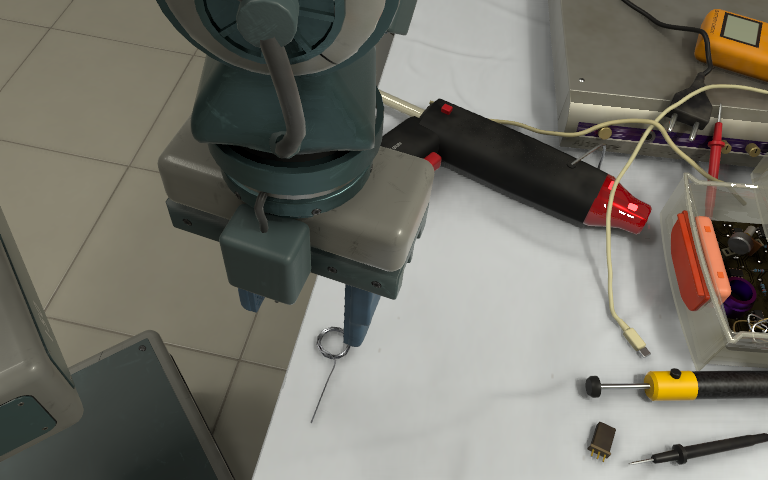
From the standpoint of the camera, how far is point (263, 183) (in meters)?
0.246

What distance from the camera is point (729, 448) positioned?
17.71 inches

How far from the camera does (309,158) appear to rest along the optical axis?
24.5cm

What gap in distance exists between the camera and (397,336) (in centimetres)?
49.2

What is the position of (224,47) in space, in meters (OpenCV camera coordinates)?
(-0.046, -0.056, 0.195)

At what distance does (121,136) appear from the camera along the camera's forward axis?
1.605 metres

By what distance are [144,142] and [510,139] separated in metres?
1.244

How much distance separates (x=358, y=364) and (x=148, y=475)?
581 mm

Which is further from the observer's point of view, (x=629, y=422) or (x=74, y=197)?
(x=74, y=197)

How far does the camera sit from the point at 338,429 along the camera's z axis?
450mm

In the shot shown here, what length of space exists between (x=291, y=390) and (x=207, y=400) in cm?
84.3

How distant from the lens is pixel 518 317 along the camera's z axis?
508 mm

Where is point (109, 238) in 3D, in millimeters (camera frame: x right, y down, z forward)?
(-584, -3, 1435)

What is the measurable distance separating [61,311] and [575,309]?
1133 mm

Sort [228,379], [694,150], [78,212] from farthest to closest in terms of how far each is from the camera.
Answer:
1. [78,212]
2. [228,379]
3. [694,150]

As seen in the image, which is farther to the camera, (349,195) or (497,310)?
(497,310)

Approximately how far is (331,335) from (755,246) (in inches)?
12.81

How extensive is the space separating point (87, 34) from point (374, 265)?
1.808 metres

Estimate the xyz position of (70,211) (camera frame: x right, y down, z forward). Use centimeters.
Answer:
(-68.3, -6.2, 147.0)

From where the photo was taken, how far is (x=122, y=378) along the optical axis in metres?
0.994

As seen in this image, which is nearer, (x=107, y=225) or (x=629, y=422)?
(x=629, y=422)

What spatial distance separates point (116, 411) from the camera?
0.965 meters

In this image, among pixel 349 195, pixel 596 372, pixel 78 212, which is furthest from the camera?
pixel 78 212
